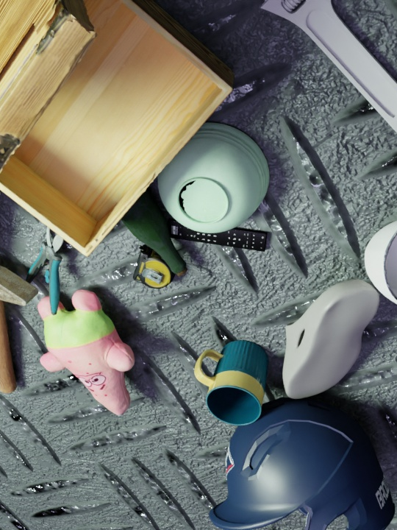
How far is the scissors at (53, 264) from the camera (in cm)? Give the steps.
Opposite edges: (57, 235), (51, 313)
Real span across the view ≈ 12.2 cm
Span in the image = √((57 - 51)² + (313 - 235)²) = 78 px
Focal length ≈ 670 px
Depth = focal length × real span / span in the image = 670 × 12.2 / 78 = 104.8 cm
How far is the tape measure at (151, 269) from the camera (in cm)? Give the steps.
Opposite edges: (137, 261), (172, 279)
Real span across the view ≈ 5.9 cm
Span in the image = √((172 - 137)² + (279 - 261)²) = 39 px
Depth = focal length × real span / span in the image = 670 × 5.9 / 39 = 101.4 cm
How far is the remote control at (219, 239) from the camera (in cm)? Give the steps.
Opposite edges: (168, 227), (268, 241)
Real span across the view ≈ 14.2 cm
Span in the image = √((268 - 168)² + (241 - 227)²) = 101 px
Depth = focal length × real span / span in the image = 670 × 14.2 / 101 = 94.2 cm
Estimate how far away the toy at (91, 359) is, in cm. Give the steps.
Opposite edges: (43, 297), (120, 415)
Real span across the view ≈ 22.9 cm
Span in the image = √((120 - 43)² + (415 - 297)²) = 141 px
Depth = focal length × real span / span in the image = 670 × 22.9 / 141 = 108.8 cm
